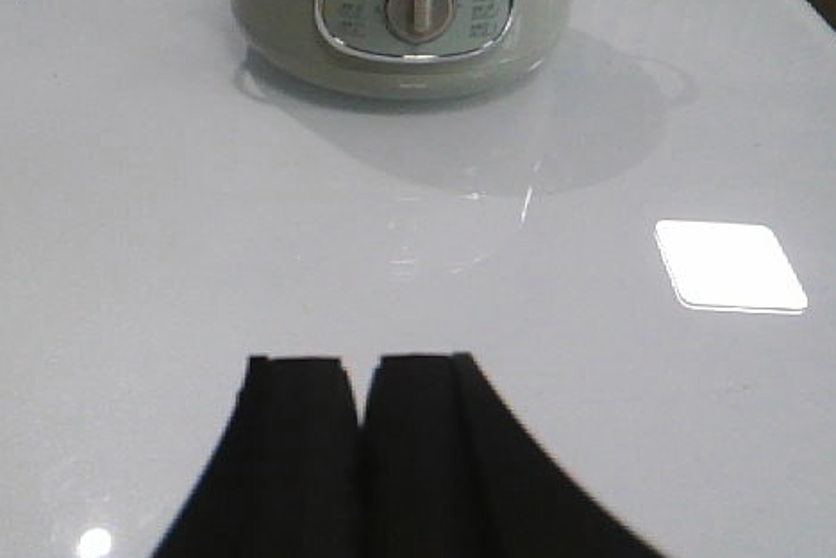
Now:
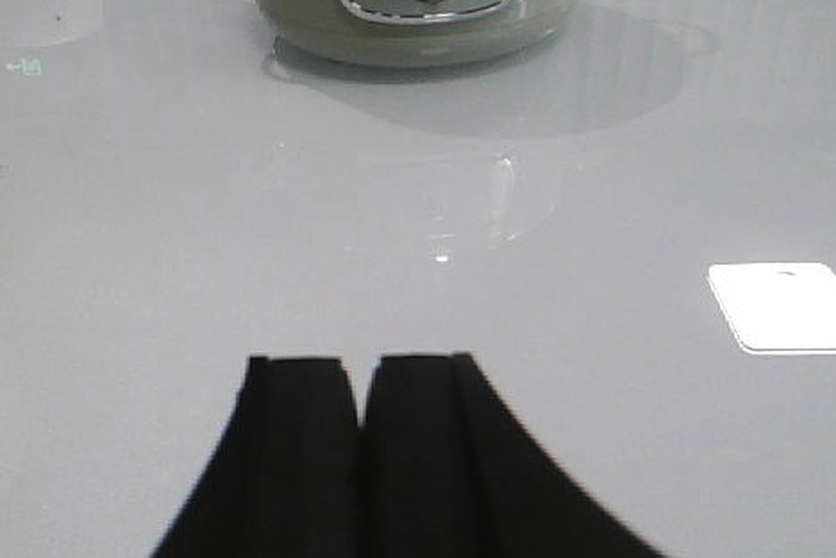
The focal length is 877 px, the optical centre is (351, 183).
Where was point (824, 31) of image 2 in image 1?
[802, 85]
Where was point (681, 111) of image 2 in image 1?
[654, 175]
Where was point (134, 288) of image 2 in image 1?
[91, 356]
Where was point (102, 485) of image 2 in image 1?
out of view
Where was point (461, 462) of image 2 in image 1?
on the gripper
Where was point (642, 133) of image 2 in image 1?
[614, 199]
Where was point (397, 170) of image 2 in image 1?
[366, 226]
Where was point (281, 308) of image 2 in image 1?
hidden
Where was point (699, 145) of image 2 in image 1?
[669, 219]
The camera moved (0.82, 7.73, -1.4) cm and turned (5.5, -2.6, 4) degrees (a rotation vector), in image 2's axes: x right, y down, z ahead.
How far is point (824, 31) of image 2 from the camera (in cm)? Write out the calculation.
In image 1: (802, 85)
Lens distortion: small
Corrected for the turn = (802, 85) rotated by (-5.5, 2.6, -4) degrees = (845, 135)
Shift in y = 135 - 31 = 104 px
Pixels from centre = 135 - 183 = -48 px
Depth = (focal length * move down - pixels from centre * move ahead) / shift = (877 * 7.73 - (-48) * (-1.4)) / 104 = (6779.21 - 67.2) / 104 = 6712.01 / 104 = 64.5 cm
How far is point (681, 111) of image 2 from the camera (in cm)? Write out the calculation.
In image 1: (654, 175)
Lens distortion: small
Corrected for the turn = (654, 175) rotated by (-5.5, 2.6, -4) degrees = (702, 237)
Shift in y = 237 - 111 = 126 px
Pixels from centre = 237 - 183 = 54 px
Depth = (focal length * move down - pixels from centre * move ahead) / shift = (877 * 7.73 - 54 * (-1.4)) / 126 = (6779.21 - (-75.6)) / 126 = 6854.81 / 126 = 54.4 cm
